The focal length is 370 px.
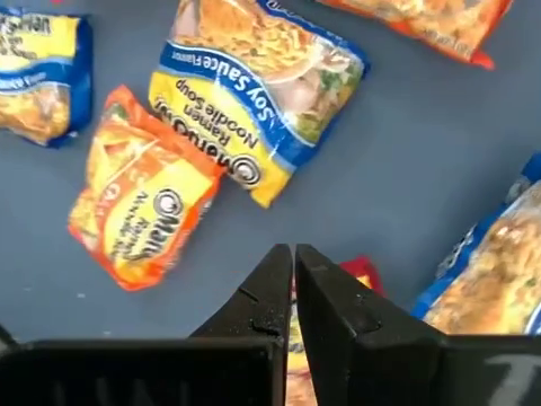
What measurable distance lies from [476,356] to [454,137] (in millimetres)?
204

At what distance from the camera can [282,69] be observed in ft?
0.683

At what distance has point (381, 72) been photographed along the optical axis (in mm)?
220

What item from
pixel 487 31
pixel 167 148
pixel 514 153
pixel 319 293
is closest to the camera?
pixel 319 293

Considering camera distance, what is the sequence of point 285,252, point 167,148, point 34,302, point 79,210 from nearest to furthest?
point 285,252 → point 167,148 → point 79,210 → point 34,302

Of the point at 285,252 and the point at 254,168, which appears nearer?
the point at 285,252

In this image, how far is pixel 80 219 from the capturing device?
293mm

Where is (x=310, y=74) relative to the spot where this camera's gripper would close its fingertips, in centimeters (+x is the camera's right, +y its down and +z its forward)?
(1.4, -9.0, 9.6)

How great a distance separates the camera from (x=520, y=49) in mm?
194

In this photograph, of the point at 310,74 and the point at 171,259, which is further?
the point at 171,259

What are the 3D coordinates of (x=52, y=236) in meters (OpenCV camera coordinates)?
(-0.211, 0.032, 0.350)

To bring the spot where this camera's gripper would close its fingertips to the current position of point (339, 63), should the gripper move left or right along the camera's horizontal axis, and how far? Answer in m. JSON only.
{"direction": "right", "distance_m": 0.030}

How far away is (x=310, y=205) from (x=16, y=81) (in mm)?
258

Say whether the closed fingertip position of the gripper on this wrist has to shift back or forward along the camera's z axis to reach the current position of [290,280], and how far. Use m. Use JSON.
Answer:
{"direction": "back", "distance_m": 0.028}

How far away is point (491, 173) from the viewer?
20.8 centimetres

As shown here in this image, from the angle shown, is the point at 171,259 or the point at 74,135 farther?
the point at 74,135

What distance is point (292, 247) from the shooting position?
0.261 metres

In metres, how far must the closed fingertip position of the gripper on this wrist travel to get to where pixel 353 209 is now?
0.140

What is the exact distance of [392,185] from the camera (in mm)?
229

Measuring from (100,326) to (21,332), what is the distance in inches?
4.80

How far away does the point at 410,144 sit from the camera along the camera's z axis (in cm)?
22.1

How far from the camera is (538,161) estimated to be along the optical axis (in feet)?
0.588

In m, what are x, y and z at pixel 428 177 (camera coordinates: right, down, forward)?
(0.095, -0.015, 0.221)

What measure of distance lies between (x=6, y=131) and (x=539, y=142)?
0.407 meters

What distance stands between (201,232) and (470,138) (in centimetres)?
19.5

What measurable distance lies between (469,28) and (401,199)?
9.8 cm

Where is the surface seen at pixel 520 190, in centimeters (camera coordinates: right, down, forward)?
(12.7, -0.7, 18.7)
